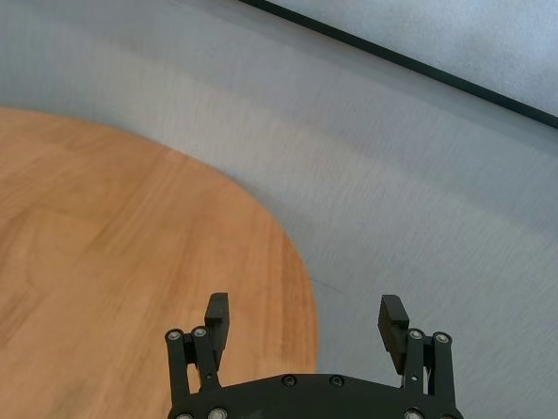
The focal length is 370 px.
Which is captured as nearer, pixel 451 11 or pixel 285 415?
pixel 285 415

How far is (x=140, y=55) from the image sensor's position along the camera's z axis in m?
0.55

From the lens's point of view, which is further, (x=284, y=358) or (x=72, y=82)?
(x=72, y=82)

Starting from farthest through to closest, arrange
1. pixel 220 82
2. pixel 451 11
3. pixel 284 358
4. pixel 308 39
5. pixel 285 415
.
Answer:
pixel 220 82
pixel 308 39
pixel 451 11
pixel 284 358
pixel 285 415

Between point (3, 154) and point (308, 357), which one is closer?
point (308, 357)

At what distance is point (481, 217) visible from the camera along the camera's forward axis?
1.678 ft

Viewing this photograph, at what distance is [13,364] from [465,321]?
1.915ft

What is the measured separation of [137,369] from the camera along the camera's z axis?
268 millimetres

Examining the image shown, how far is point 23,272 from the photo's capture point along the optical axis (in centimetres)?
30.6

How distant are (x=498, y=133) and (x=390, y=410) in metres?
0.46

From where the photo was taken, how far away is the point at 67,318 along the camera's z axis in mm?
284

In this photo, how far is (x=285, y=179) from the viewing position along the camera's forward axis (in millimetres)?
571

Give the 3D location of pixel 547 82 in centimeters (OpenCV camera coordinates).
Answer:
(30.1, -14.3, 41.0)

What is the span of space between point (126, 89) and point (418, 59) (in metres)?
0.43

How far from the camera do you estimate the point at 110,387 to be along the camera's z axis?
0.25 metres

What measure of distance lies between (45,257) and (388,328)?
305mm

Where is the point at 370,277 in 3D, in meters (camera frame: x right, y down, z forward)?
(0.147, 0.109, 0.598)

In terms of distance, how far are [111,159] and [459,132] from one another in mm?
466

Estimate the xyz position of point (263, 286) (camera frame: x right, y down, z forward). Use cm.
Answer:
(-1.7, 8.1, 39.1)

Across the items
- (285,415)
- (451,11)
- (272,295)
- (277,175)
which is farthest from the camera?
(277,175)

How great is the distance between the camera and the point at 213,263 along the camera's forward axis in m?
0.40

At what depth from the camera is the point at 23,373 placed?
0.24 meters

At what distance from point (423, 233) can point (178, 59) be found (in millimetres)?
440
